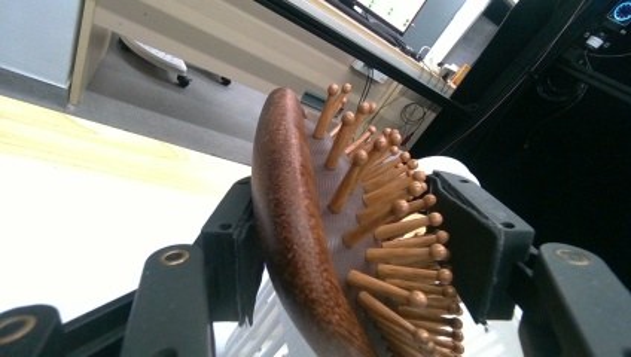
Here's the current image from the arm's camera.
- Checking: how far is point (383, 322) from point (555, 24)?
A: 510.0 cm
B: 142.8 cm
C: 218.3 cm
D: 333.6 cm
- B
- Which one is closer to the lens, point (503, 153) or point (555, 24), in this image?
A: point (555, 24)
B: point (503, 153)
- A
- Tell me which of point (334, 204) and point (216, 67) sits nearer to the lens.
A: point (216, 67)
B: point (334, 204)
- B
